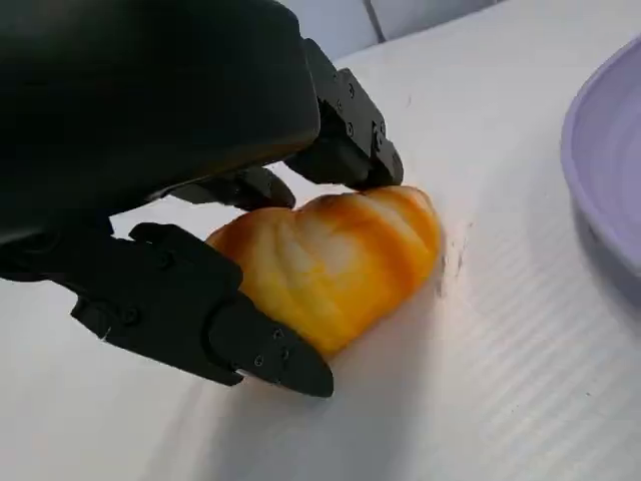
Q: how much deeper in the frame is the surface at (x=595, y=83) than the surface at (x=285, y=292)
Measure in m.
A: 0.032
Q: What's the depth of the surface at (x=35, y=412) in this frame, in m?
A: 0.226
Q: Find the distance between the surface at (x=222, y=436) and the camera. Measure in m.
A: 0.156
Q: what is distance between the surface at (x=400, y=369) and the surface at (x=222, y=436)
Measure in m.
A: 0.076
Q: The surface at (x=436, y=163) is less than 0.15 meters from camera, true? (yes/no)
A: no
